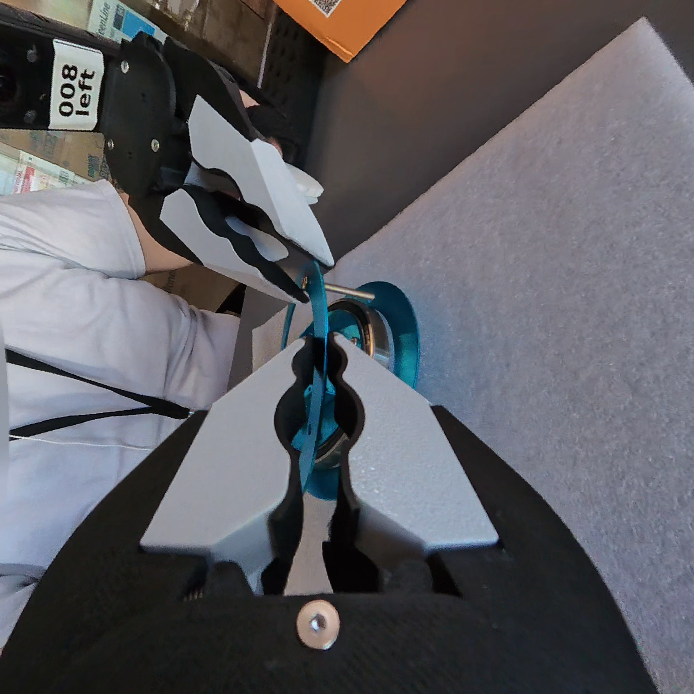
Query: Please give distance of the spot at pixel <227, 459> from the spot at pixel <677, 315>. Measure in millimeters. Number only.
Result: 136
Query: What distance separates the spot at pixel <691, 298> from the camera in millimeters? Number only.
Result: 116
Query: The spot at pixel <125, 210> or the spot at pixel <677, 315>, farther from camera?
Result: spot at pixel <125, 210>
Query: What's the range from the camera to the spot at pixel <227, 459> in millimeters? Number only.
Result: 78
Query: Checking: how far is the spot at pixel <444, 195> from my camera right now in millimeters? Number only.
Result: 200
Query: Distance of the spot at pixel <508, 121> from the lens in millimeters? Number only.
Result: 184
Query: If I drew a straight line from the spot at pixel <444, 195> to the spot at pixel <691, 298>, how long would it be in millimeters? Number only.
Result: 117
